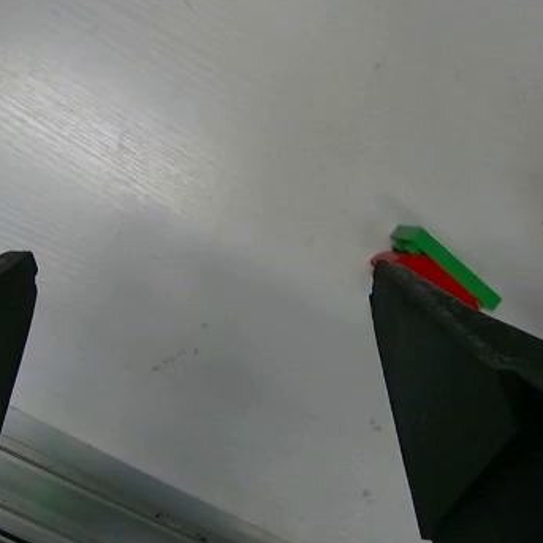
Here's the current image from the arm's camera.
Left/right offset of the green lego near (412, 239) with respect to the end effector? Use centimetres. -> right by 10.8cm
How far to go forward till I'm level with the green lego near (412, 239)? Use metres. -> about 0.119m
